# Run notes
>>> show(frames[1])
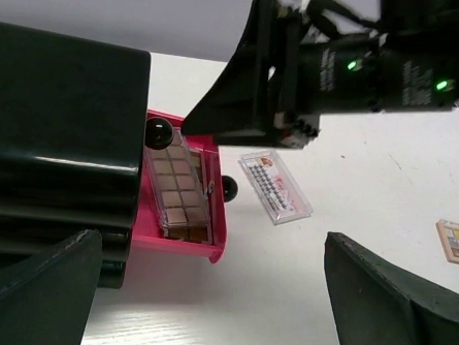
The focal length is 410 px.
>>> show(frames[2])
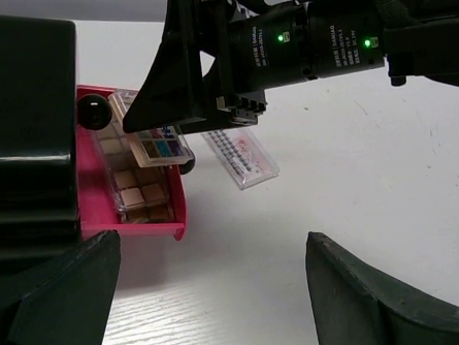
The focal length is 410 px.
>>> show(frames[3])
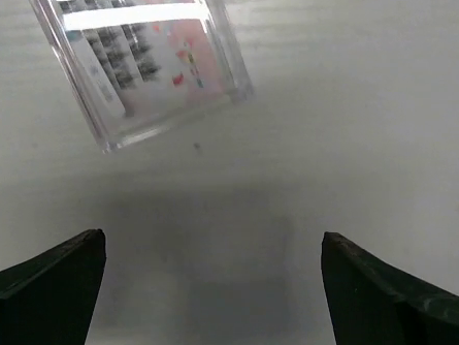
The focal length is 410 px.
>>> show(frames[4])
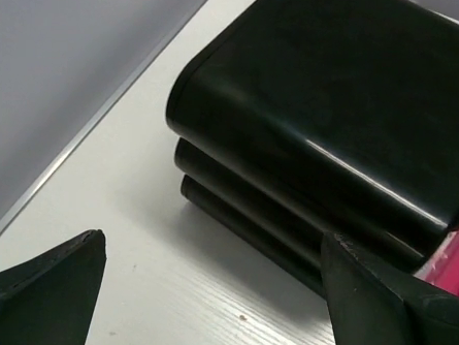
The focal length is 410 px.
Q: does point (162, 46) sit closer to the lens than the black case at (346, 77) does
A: No.
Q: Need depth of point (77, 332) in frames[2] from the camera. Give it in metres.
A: It's roughly 0.106 m from the lens.
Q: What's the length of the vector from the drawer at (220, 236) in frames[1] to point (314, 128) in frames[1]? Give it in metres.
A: About 0.135 m, straight-line.
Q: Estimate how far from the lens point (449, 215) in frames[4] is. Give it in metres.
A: It's 0.221 m away.
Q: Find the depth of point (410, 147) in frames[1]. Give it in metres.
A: 0.762 m, roughly.
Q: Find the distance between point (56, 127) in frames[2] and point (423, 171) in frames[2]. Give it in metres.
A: It's about 0.561 m.
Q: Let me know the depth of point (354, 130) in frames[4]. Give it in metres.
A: The camera is 0.248 m from point (354, 130) in frames[4].
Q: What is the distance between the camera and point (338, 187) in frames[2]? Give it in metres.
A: I'd estimate 0.575 m.
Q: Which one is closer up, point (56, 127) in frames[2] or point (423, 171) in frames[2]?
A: Should be point (56, 127) in frames[2].
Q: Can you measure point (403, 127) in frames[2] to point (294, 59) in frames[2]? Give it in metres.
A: It comes to 0.484 m.
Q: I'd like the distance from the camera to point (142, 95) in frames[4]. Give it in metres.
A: I'd estimate 0.493 m.
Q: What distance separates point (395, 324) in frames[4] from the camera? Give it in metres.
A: Roughly 0.081 m from the viewpoint.
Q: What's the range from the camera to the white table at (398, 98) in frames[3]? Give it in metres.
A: 0.175 m.
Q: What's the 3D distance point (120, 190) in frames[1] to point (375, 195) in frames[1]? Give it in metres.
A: 0.465 m or so.
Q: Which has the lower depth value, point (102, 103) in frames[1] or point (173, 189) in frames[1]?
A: point (102, 103) in frames[1]
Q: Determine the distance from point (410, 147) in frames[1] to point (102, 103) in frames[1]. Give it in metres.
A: Straight line: 0.616 m.
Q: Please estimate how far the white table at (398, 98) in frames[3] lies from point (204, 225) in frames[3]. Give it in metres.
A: About 0.100 m, straight-line.
